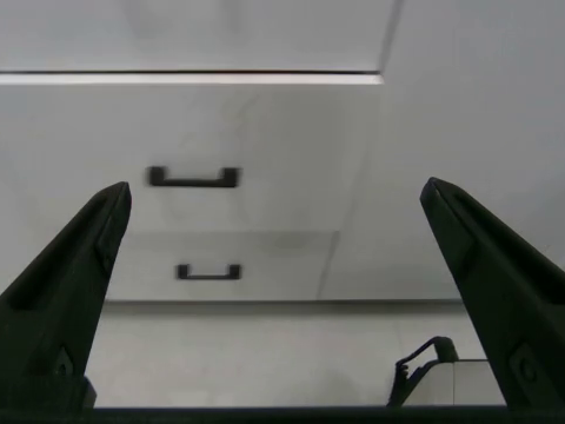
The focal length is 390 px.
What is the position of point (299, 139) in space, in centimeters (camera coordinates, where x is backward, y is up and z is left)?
(-40.7, 7.5, -1.7)

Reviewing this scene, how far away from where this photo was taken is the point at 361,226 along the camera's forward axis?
1.755 ft

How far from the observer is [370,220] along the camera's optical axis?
52.6 cm

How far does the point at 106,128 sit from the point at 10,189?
178mm

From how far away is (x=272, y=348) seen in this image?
0.72 m

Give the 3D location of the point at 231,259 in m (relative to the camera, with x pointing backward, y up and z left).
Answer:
(-0.575, -0.073, 0.078)

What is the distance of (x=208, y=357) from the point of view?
0.70 metres

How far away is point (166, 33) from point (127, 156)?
0.462 ft

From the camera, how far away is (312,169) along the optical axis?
1.437 ft

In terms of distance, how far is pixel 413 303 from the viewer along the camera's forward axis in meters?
0.81

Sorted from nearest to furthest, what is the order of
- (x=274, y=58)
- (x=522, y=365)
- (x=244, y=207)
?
(x=522, y=365) < (x=274, y=58) < (x=244, y=207)

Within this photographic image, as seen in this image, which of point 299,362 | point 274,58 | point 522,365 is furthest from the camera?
point 299,362

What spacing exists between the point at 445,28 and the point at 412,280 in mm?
420

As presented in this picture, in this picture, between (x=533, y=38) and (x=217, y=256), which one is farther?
(x=217, y=256)

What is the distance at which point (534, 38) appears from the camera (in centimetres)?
35.6

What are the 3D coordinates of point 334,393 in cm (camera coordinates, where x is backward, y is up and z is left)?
(-68.3, -32.4, -9.2)

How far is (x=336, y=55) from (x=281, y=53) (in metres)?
0.05

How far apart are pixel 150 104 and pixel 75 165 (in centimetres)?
12.7

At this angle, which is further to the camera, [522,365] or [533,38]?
[533,38]

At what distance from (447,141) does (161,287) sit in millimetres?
476

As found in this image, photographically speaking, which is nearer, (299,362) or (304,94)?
(304,94)

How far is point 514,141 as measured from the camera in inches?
17.52

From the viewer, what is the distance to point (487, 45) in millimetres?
357
